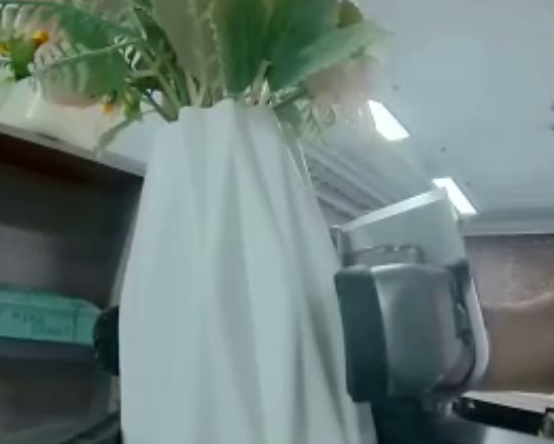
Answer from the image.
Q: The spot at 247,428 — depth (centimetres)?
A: I'd say 5.8 centimetres.
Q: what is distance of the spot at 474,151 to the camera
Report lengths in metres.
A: Somewhere near 2.566 metres.
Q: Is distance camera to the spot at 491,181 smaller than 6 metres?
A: yes
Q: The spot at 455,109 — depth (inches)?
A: 83.8 inches, roughly.
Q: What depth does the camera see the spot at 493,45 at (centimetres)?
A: Roughly 150.7 centimetres from the viewpoint.
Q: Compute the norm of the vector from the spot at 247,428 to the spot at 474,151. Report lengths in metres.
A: roughly 3.116 metres
